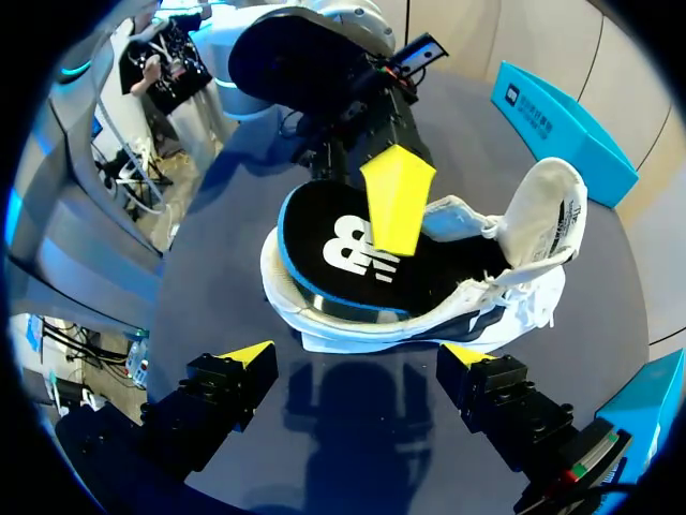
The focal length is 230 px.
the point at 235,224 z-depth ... 26.3 centimetres
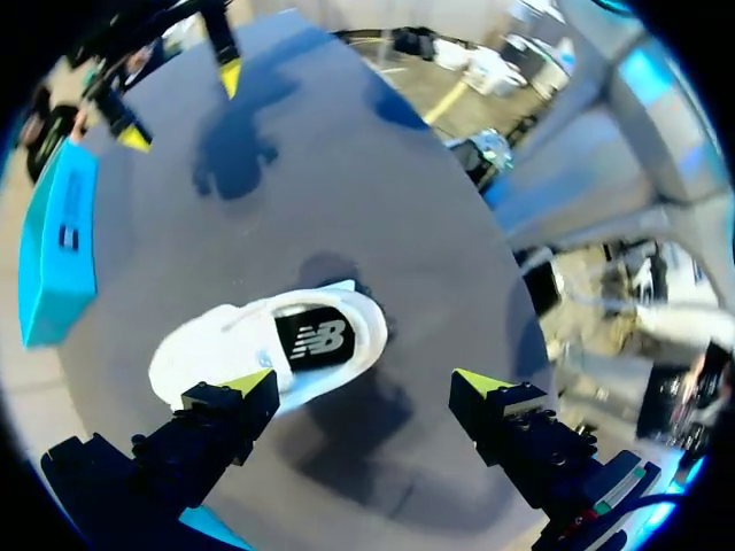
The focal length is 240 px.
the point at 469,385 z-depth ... 8.7 centimetres
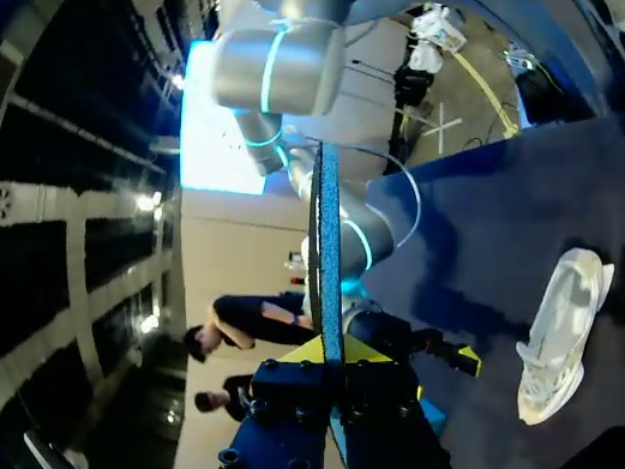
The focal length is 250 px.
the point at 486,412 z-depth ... 32.6 centimetres
